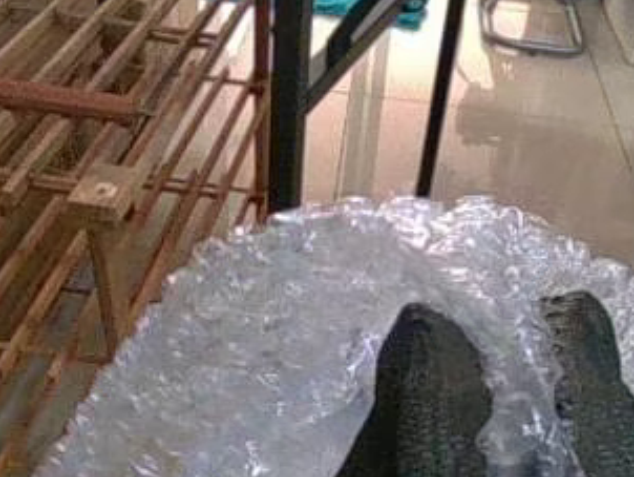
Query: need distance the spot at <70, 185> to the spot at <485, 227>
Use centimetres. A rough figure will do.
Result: Straight line: 56 cm.
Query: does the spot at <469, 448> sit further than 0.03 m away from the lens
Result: Yep.
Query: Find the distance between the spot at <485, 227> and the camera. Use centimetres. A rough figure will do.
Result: About 11 cm from the camera.
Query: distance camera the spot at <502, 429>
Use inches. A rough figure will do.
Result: 3 in from the camera.
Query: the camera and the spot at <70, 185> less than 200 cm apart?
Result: Yep.
